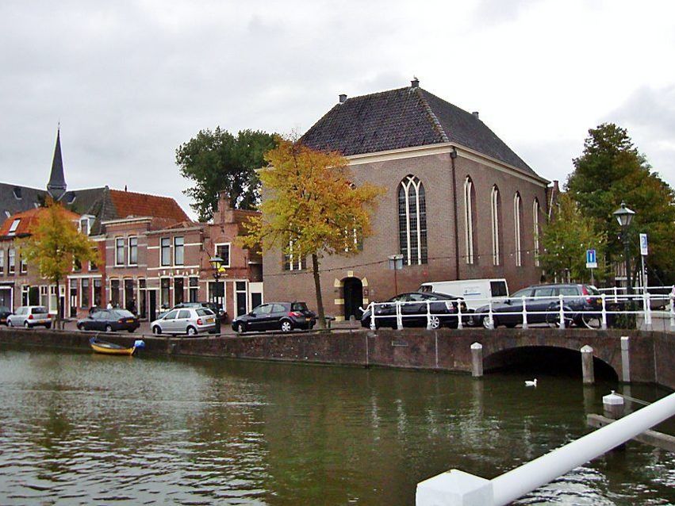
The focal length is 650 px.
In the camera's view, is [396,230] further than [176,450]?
Yes

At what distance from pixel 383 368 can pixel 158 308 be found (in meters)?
25.3

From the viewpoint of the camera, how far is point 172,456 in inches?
510

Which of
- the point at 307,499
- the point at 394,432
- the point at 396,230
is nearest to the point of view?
the point at 307,499

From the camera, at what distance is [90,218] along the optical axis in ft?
171

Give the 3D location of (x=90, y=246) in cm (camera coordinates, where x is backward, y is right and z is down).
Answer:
(-4413, -1694, -46)

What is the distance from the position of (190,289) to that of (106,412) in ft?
89.7

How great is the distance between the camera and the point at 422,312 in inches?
1056

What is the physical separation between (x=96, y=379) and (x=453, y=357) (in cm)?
1330

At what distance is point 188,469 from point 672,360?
13749 millimetres

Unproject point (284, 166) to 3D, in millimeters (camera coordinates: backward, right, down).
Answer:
(-30369, -2482, -4051)

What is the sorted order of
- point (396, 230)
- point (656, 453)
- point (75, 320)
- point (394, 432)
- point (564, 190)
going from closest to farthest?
point (656, 453)
point (394, 432)
point (396, 230)
point (75, 320)
point (564, 190)

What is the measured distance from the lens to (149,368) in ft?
89.7

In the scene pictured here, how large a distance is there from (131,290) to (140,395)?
95.7ft

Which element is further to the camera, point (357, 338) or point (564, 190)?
point (564, 190)

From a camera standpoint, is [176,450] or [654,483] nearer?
[654,483]

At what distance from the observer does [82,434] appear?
15099 mm

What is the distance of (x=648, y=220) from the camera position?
4482 cm

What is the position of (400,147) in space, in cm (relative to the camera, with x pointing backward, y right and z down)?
(-3746, 357, -601)

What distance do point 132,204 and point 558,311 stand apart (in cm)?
4023

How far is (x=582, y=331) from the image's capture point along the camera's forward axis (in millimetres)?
21540

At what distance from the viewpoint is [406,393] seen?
20164 mm

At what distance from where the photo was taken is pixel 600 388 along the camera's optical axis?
800 inches
